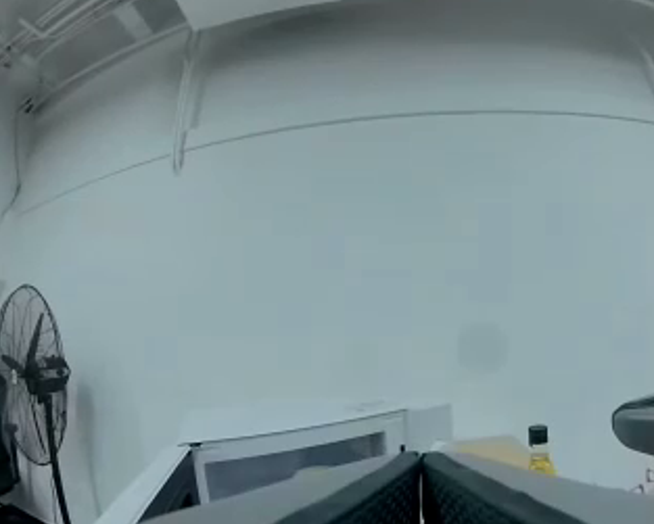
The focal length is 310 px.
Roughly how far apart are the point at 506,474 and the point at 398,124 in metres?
1.485

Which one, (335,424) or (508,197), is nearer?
(335,424)

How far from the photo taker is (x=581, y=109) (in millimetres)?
1177

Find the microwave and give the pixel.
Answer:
[295, 458]

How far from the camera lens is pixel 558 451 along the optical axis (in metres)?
0.820

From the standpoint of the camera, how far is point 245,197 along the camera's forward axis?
1.431m

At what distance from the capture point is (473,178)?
1.204 metres

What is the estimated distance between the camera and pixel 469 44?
1.430 metres

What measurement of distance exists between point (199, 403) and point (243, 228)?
2.451ft

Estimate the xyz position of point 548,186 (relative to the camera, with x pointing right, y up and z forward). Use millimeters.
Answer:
(911, 350, 1113)

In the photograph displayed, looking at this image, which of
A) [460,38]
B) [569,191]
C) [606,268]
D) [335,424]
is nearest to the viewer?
[335,424]

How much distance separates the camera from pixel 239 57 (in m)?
1.755

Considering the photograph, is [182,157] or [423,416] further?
[182,157]

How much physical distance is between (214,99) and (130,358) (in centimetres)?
135.8

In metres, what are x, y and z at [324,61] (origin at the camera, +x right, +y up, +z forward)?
(-0.053, 1.059, 1.582)

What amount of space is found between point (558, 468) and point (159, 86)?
281.3 centimetres

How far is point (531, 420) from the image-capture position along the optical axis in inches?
34.88

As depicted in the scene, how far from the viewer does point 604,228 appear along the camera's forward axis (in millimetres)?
1000
